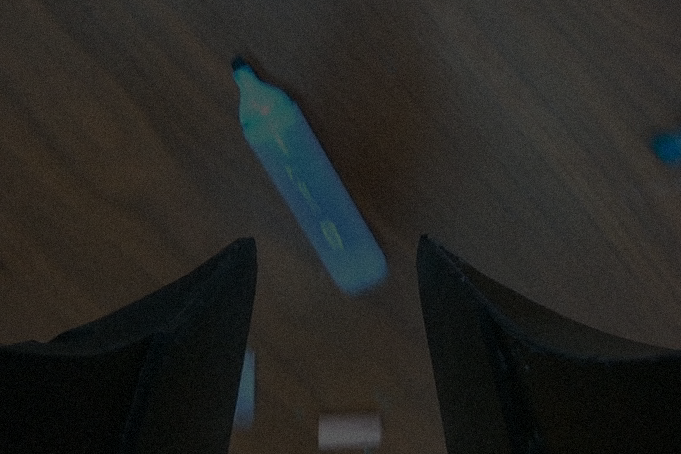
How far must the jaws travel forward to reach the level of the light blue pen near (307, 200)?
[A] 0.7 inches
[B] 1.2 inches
B
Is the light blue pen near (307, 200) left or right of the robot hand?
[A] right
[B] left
B
